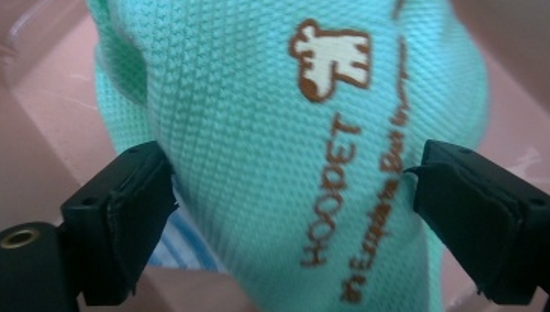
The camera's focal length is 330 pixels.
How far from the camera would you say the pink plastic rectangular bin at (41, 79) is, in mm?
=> 157 mm
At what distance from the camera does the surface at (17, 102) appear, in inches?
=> 6.2 in
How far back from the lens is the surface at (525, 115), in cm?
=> 13.8 cm
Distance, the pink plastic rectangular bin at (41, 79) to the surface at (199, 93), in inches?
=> 4.8 in
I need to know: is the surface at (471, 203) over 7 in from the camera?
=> no
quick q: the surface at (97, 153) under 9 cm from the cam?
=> no
